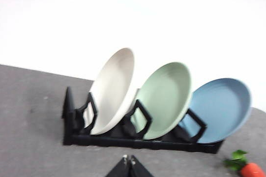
**Question:** Depth-wise, the blue plate at (224,109) or the rack at (116,141): which comes first?
**Answer:** rack

**Question:** How broad is the blue plate at (224,109), in centimetres? Leave out the unit.
**Answer:** 13.3

